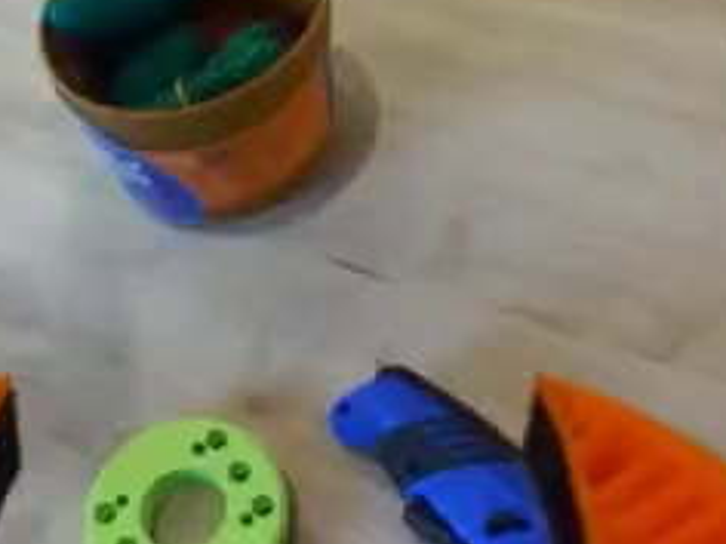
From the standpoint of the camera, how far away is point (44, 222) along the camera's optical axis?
58.6cm

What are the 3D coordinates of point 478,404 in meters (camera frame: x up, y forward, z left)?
(-0.059, 0.500, -0.050)

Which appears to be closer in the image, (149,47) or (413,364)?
(413,364)

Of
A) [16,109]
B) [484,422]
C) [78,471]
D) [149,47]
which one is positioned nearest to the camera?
[484,422]

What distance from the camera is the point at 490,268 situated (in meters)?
0.539

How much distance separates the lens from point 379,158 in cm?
58.3

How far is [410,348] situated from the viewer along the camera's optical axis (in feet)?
1.704

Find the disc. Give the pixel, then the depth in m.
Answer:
(186, 517), 0.477 m

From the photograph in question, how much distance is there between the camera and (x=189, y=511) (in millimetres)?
478

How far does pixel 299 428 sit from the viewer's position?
0.503 meters

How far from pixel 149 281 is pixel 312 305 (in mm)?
85

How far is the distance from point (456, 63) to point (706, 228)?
15.9 cm

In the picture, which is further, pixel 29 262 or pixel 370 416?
pixel 29 262

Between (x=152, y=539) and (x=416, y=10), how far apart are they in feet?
1.077

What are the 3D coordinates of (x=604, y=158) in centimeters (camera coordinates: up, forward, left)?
(5.5, 56.7, -11.5)

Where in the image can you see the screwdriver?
(456, 484)

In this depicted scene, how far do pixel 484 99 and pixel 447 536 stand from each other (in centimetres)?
25.2

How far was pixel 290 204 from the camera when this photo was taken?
0.574 meters

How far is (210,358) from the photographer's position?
529 mm
